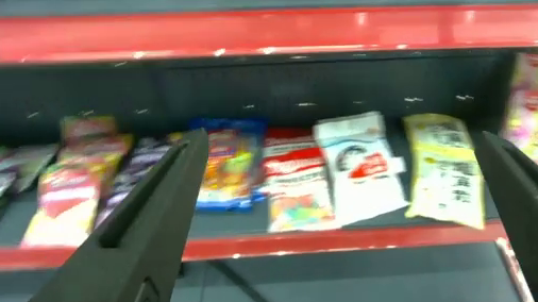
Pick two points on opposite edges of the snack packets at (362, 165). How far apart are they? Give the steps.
Real span: about 14.2 cm
Opposite edges: (329, 173), (395, 158)
Span in pixels = sqrt((395 - 329)^2 + (173 - 158)^2) = 68 px
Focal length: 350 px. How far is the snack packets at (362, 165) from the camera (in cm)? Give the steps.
Depth = focal length * real span / span in pixels = 350 * 14.2 / 68 = 73.1 cm
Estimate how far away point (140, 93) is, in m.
0.74
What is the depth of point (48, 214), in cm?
63.6
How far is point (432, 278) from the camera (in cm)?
98.3
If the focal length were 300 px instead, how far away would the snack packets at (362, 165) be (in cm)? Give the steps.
Depth = focal length * real span / span in pixels = 300 * 14.2 / 68 = 62.6 cm
